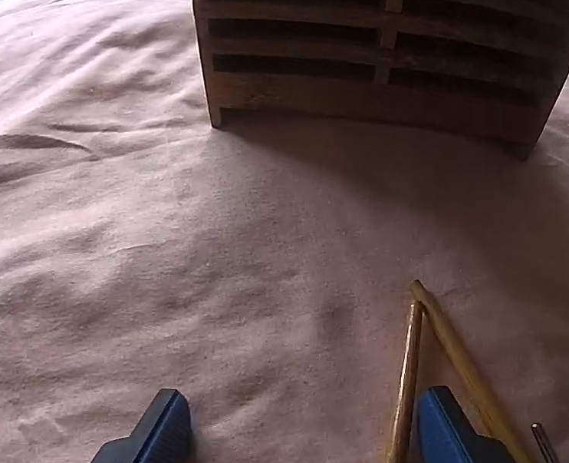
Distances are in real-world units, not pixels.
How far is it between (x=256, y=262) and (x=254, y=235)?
1.1 cm

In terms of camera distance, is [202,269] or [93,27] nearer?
[202,269]

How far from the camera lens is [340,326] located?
0.441 feet

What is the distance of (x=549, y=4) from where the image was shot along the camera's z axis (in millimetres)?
132

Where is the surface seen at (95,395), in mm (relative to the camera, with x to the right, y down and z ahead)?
(-53, 45, 119)

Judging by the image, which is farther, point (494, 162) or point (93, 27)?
point (93, 27)

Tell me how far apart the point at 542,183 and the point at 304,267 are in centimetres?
10.9

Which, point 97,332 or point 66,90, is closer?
point 97,332

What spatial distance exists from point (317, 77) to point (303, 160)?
32 millimetres

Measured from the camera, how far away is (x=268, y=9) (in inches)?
5.98

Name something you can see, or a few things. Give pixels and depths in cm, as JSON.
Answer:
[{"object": "slatted wooden utensil holder", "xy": [390, 0], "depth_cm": 14.4}]

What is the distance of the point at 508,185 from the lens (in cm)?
17.3

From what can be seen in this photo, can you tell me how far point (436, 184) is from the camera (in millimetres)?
170

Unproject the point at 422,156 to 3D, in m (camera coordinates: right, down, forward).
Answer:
(0.054, -0.030, 0.180)

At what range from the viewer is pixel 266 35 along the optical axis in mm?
161

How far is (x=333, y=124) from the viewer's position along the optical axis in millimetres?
189

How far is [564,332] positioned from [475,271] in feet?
0.120

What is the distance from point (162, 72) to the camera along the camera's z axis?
218 mm
